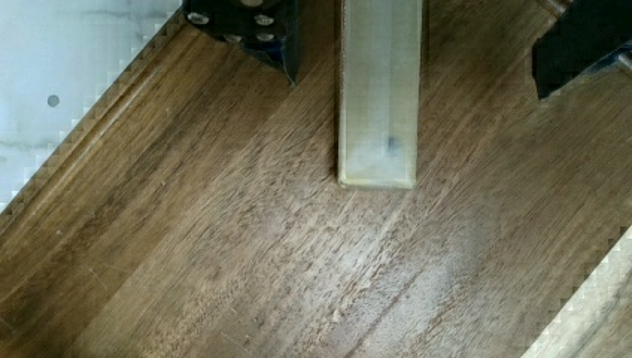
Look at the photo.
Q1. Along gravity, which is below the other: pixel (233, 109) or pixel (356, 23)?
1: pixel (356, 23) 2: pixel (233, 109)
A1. 2: pixel (233, 109)

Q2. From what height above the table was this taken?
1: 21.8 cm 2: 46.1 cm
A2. 1: 21.8 cm

